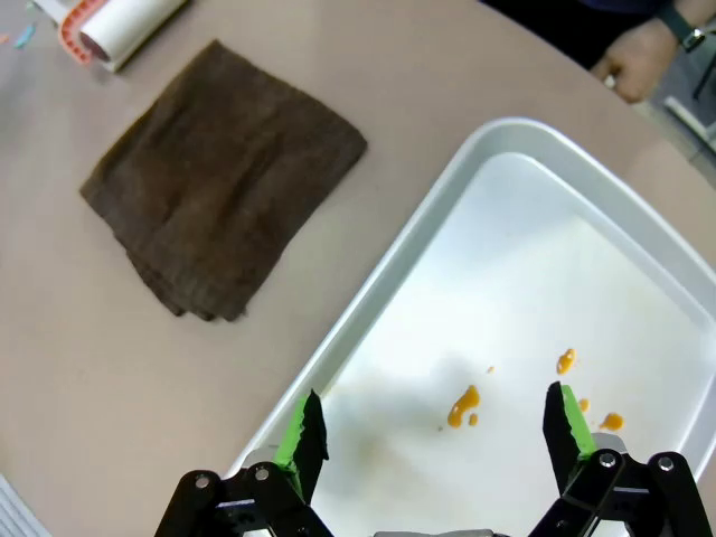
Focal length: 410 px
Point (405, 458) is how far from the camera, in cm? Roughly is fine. 23 cm.
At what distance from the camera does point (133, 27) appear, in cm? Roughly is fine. Close to 25 cm.
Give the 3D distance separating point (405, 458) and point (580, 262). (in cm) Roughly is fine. About 17 cm.
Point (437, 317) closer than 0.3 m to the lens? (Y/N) Y
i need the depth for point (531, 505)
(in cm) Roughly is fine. Around 22 cm.
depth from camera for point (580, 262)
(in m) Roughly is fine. 0.25 m.
